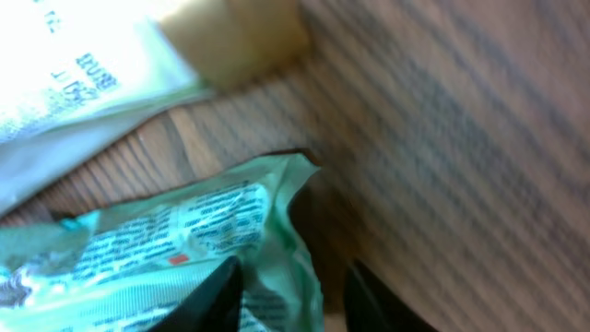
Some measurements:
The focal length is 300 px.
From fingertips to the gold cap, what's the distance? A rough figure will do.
0.07 metres
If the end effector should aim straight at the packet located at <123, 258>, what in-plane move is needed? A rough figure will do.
Left: 0.05 metres and up: 0.00 metres
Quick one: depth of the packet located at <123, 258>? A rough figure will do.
0.09 metres
